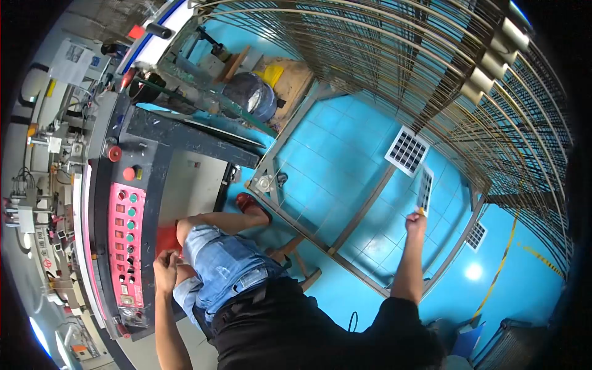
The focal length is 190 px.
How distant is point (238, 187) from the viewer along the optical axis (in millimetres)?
1143

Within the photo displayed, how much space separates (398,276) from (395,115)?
0.598 meters

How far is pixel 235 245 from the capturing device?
45.9 centimetres

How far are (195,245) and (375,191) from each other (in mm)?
702

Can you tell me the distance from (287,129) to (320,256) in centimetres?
70.0

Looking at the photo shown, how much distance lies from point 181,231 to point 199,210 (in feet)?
1.048

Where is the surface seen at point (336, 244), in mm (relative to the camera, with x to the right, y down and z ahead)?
(189, 218, 757)

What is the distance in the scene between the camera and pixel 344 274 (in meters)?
0.995

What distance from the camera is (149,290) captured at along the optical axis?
50.7 cm

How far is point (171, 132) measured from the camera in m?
0.461

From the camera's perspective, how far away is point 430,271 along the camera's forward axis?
0.617 meters

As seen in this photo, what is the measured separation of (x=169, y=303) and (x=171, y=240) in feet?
1.807

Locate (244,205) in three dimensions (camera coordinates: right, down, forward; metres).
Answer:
(-0.274, 0.076, 1.093)

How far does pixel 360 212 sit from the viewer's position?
763 mm

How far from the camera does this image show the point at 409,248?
0.458 metres

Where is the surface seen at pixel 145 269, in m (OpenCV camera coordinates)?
(-0.525, 0.277, 0.488)

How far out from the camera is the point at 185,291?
51.8 centimetres
